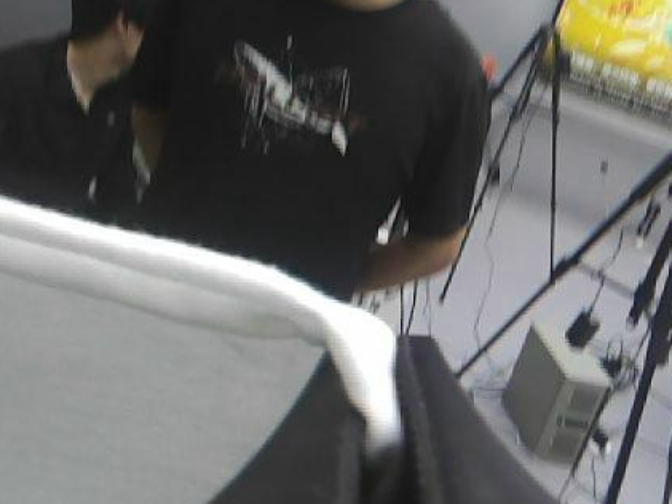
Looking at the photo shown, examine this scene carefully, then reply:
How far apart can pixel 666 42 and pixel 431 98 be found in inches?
188.31

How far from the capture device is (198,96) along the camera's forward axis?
918 mm

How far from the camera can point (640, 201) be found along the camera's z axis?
6.137 feet

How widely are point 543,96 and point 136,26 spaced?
3.42 metres

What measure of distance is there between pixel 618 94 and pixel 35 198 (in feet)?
14.21

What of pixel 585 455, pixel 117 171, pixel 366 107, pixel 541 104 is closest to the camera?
pixel 366 107

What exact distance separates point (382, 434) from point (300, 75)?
81.1 cm

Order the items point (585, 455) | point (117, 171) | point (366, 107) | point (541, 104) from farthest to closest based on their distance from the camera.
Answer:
point (541, 104) > point (585, 455) > point (117, 171) > point (366, 107)

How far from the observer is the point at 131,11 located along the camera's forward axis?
178.2cm

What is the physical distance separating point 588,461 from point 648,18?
357.4 centimetres

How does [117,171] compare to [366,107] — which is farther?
[117,171]

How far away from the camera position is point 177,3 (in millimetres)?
923

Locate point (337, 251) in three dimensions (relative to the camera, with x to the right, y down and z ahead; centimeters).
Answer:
(0.2, -0.1, 98.3)

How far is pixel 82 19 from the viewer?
1.81 m

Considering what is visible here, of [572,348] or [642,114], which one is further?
[642,114]

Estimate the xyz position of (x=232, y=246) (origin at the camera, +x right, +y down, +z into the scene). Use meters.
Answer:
(-0.127, -0.007, 0.980)

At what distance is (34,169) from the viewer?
73.35 inches

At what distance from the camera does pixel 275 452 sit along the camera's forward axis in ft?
0.28

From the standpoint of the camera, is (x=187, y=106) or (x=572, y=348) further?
(x=572, y=348)

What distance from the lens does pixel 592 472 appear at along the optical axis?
2432mm

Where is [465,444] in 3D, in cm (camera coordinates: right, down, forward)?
(1.4, 2.1, 8.8)

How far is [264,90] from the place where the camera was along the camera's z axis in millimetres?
884

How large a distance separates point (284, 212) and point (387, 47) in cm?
23.1
